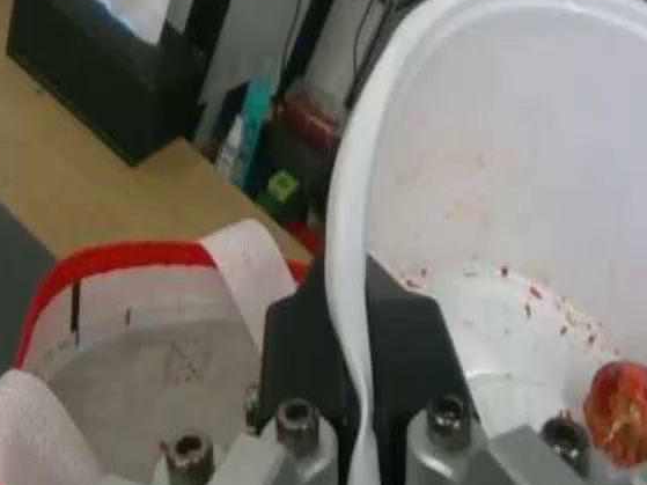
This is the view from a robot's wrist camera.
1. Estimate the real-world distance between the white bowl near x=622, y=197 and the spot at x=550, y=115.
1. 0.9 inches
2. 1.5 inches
2
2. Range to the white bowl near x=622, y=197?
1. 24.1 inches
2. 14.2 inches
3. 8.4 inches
3
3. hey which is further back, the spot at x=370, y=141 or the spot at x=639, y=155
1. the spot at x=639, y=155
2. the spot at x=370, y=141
1
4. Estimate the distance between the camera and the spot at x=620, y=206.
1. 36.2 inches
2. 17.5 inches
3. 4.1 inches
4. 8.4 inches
4
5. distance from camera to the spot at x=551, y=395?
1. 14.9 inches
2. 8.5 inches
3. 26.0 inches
2
